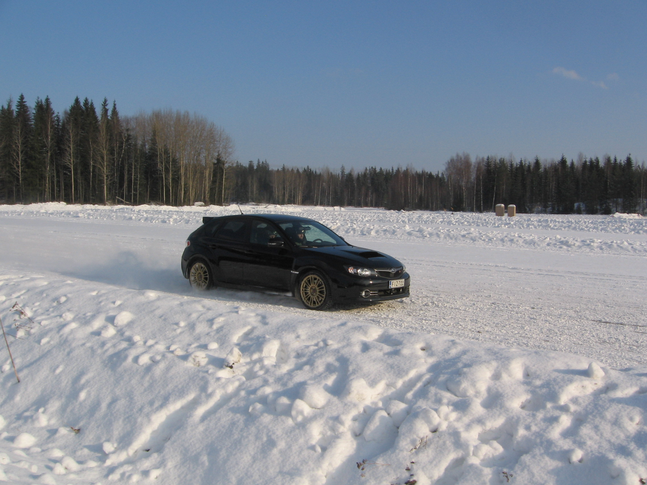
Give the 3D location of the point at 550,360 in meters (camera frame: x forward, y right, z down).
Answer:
(4.20, 2.03, 1.06)

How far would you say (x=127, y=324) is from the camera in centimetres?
590

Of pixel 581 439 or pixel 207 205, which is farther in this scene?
pixel 207 205

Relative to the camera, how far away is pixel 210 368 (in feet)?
15.2

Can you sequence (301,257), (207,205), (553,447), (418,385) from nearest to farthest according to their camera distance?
(553,447) → (418,385) → (301,257) → (207,205)

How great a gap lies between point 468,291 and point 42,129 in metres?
69.2

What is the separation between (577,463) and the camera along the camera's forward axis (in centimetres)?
311

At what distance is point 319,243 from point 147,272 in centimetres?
475

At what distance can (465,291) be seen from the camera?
8750mm

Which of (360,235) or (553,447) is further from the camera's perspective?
(360,235)

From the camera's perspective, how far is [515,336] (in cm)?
589

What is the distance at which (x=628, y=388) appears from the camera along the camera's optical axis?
12.1 feet

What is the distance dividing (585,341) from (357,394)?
3365 millimetres

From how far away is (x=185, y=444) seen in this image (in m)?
3.83

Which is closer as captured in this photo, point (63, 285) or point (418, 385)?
point (418, 385)

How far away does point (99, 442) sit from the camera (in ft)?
13.6

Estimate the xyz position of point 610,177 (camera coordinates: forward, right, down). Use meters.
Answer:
(71.69, 43.83, -9.88)

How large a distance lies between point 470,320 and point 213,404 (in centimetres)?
400

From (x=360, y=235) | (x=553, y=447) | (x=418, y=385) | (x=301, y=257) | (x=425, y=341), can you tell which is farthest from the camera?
(x=360, y=235)

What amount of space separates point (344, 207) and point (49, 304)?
73442 millimetres

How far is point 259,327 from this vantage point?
5430mm

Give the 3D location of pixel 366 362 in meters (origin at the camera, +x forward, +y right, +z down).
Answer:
(4.41, 0.41, 1.12)

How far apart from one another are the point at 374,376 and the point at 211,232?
17.9ft
